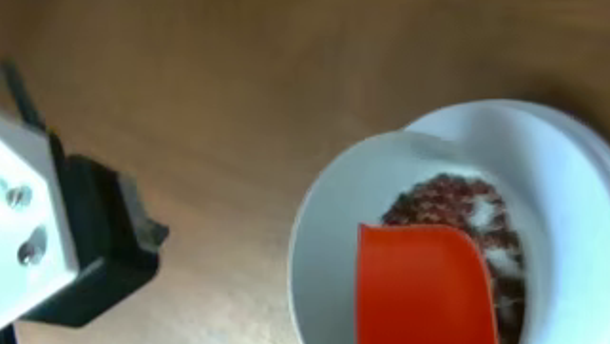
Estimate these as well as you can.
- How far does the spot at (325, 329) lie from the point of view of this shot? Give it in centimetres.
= 27.7
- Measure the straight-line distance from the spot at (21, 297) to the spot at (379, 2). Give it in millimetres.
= 253
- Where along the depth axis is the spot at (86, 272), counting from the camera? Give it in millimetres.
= 183
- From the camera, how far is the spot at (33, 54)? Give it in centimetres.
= 68.7
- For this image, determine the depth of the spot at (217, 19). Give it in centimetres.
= 46.8
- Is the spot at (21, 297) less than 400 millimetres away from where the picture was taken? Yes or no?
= Yes.
